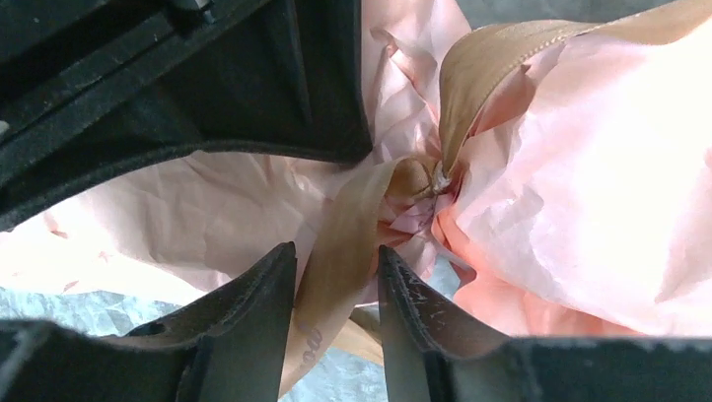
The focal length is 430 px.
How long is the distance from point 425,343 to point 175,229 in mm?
123

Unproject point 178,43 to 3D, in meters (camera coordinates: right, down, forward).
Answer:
(-0.033, -0.029, 0.079)

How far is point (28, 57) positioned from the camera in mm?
61

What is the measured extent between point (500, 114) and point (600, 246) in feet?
0.159

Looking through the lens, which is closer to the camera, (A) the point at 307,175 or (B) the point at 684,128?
(B) the point at 684,128

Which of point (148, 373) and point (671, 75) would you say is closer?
point (148, 373)

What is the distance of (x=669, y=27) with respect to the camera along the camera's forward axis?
109 mm

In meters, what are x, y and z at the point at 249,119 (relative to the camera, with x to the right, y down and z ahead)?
(-0.029, -0.022, 0.117)

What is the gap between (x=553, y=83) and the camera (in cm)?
11.8

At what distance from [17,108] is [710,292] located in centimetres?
16.4

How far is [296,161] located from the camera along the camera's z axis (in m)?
0.171

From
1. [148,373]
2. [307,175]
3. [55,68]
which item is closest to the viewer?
[148,373]

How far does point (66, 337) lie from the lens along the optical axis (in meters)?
0.035

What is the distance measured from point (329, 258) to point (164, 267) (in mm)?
65

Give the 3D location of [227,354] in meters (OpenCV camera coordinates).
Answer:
(-0.021, 0.025, 0.068)

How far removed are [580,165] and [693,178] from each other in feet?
0.102

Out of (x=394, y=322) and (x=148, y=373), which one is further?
(x=394, y=322)

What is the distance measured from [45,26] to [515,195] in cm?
11.4

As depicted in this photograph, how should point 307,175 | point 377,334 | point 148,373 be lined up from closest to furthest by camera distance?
point 148,373 → point 307,175 → point 377,334

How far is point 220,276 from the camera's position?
16.5cm

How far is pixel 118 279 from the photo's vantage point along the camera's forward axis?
0.540 feet

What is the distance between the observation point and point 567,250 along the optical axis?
4.85 inches

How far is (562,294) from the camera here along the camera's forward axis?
0.413 feet
